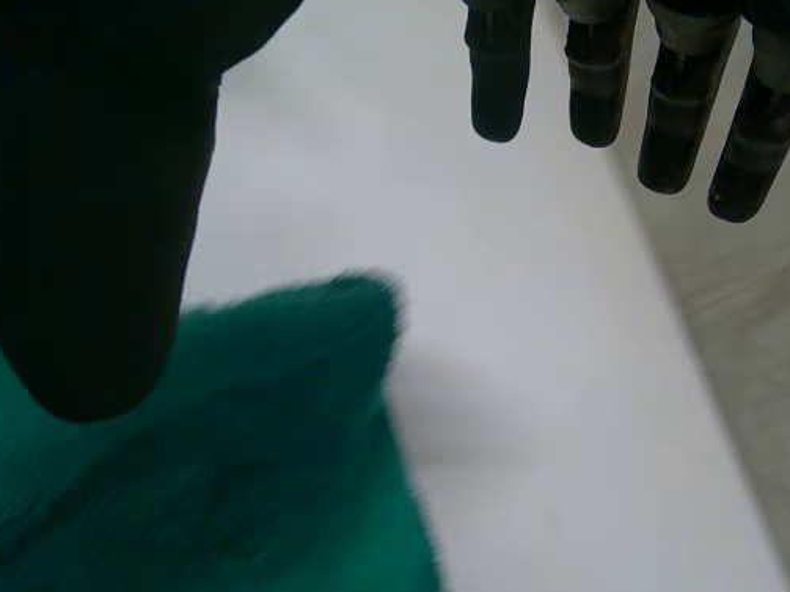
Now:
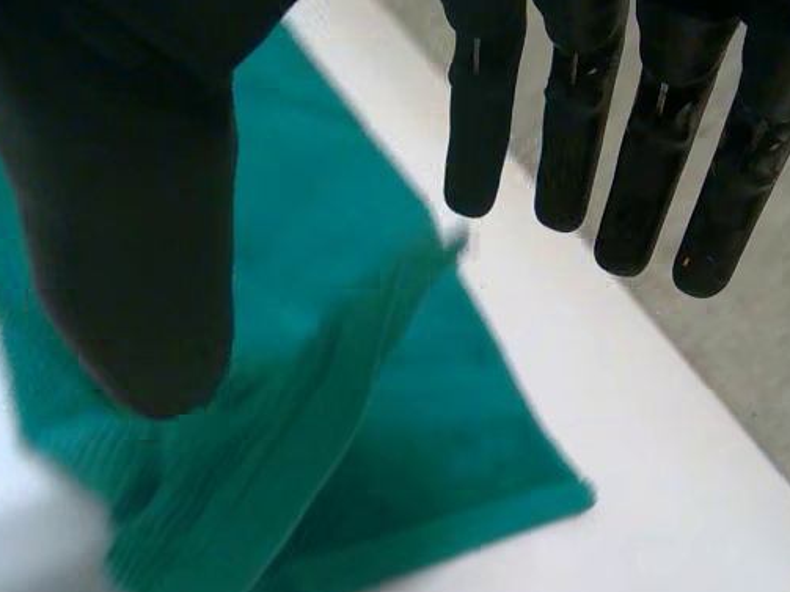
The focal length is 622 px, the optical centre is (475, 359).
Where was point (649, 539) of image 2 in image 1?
out of view
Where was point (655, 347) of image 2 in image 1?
[763, 577]
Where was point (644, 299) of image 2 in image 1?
[769, 513]
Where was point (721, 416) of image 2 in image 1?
out of view
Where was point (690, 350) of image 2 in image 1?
out of view
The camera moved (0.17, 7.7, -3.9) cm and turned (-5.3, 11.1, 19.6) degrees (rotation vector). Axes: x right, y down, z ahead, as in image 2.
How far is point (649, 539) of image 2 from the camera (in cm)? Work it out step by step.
In image 1: out of view, so can't triangulate
Depth ~ 39.2 cm
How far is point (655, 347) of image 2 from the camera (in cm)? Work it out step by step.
In image 1: (763, 577)
Lens distortion: small
With the camera's turn undone = (763, 577) rotated by (5.3, -11.1, -19.6) degrees = (666, 423)
Parallax in y = 423 - 347 = 76 px
Pixels from centre = 423 - 359 = 64 px
Depth = (focal length * move down - pixels from centre * move ahead) / parallax = (622 * 7.7 - 64 * (-3.9)) / 76 = (4789.4 - (-249.6)) / 76 = 5039 / 76 = 66.3 cm
